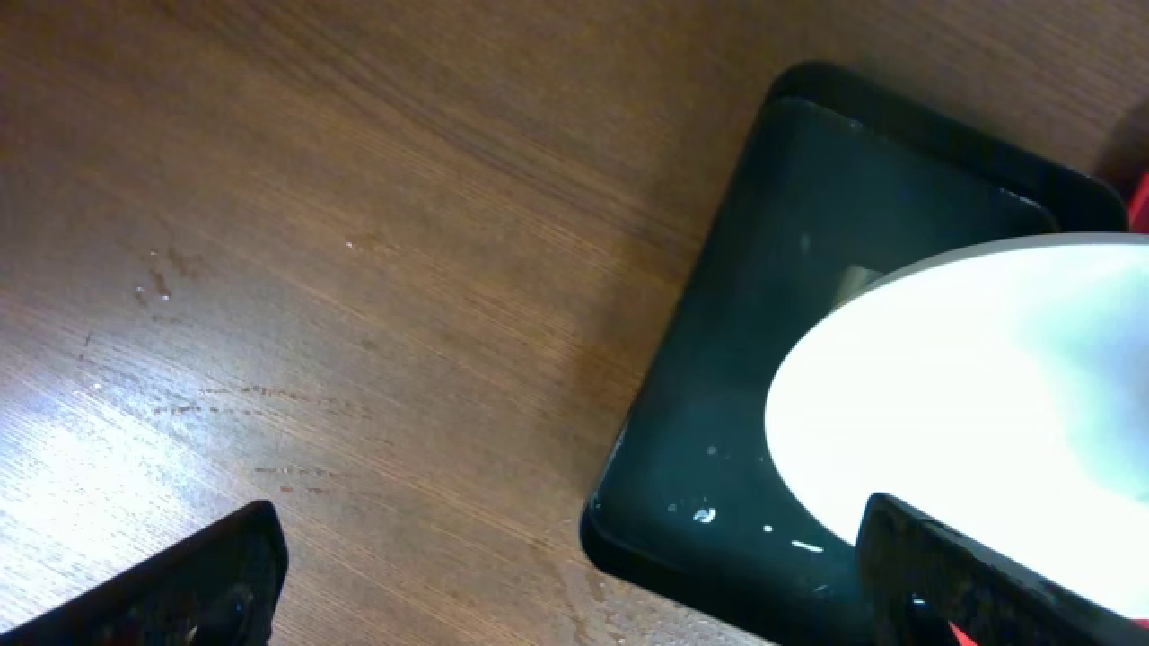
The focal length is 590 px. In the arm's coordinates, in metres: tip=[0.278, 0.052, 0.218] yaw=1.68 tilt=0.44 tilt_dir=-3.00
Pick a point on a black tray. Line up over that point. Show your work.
Black tray: pixel (871, 187)
Spot straight below the gripper: (579, 379)
Error right in the image ≈ 0.156 m
Error up in the image ≈ 0.106 m
Image right, in the arm's axes = (cos(yaw), sin(yaw)) = (cos(1.68), sin(1.68)) = (-0.109, 0.994)
Image up, in the arm's axes = (-sin(yaw), cos(yaw)) = (-0.994, -0.109)
Move = error right × image right + error up × image up = 0.156 × (-0.109, 0.994) + 0.106 × (-0.994, -0.109) = (-0.122, 0.144) m
Target = tip + move = (0.278, 0.052) + (-0.122, 0.144) = (0.156, 0.196) m
Distance to move = √((-0.122)² + 0.144²) = 0.189 m
Lined up before moving (within 0.02 m)? 0.189 ≥ 0.02, so no
